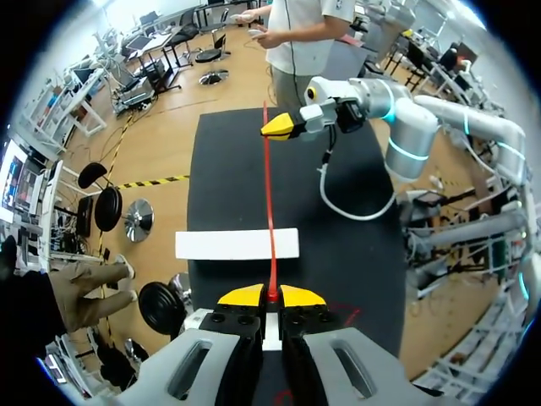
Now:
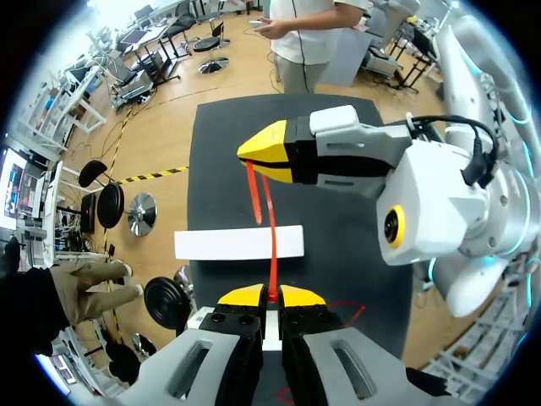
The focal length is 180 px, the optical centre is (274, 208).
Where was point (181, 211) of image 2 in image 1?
[177, 218]
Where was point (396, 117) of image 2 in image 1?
hidden
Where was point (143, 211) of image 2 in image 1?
[140, 218]
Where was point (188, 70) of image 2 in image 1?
[188, 80]
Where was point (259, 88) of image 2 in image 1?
[258, 101]
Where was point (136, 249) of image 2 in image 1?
[131, 255]
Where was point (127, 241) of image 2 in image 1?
[122, 246]
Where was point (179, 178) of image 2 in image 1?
[177, 187]
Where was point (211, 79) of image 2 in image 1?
[211, 91]
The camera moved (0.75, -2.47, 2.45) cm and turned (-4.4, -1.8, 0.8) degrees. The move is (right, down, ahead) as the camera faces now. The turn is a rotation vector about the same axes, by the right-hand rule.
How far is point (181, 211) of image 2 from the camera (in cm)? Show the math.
In image 1: (177, 218)
Lens distortion: too large to triangulate
Depth by eye ≈ 125.8 cm
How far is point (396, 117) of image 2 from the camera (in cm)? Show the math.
In image 1: hidden, so can't triangulate
Depth by eye ≈ 145.6 cm
